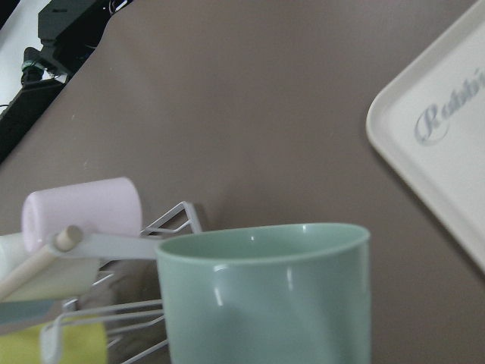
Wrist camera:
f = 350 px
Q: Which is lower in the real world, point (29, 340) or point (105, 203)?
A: Point (105, 203) is lower.
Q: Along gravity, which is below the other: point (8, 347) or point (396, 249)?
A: Point (396, 249) is lower.
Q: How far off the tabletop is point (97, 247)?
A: It's 15.5cm up.
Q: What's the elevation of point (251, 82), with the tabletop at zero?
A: It's 0.0cm up.
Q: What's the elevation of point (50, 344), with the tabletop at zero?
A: It's 15.1cm up.
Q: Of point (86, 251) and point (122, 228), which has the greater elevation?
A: It's point (86, 251).
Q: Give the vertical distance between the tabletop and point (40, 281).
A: It's 16.4cm up.
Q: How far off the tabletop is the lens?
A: The camera is at 31.6cm.
